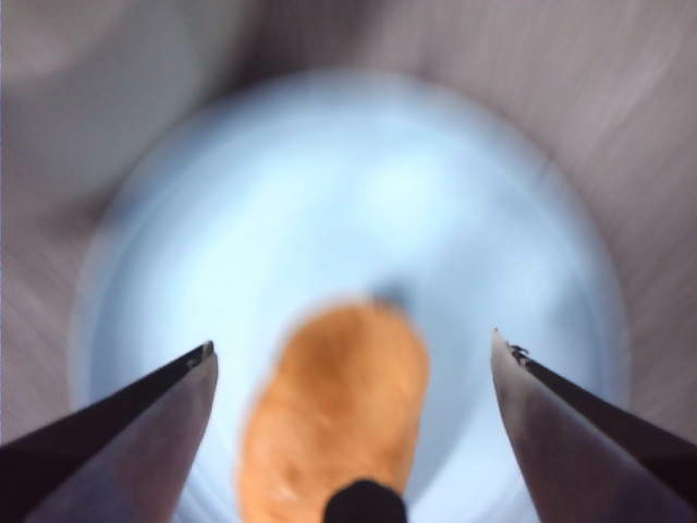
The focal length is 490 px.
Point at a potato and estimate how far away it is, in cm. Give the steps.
Location: (338, 414)
Edges: (255, 401), (419, 432)
Size in the image = √((419 - 255)² + (432 - 401)²) = 167 px
Physical size ≈ 5.4 cm
Distance = focal length · physical size / size in the image = 490 · 5.4 / 167 = 15.8 cm
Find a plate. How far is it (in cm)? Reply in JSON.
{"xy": [358, 207], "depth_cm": 21.1}
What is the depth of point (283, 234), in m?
0.21
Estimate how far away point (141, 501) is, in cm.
9.3
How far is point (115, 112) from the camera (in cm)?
17.8
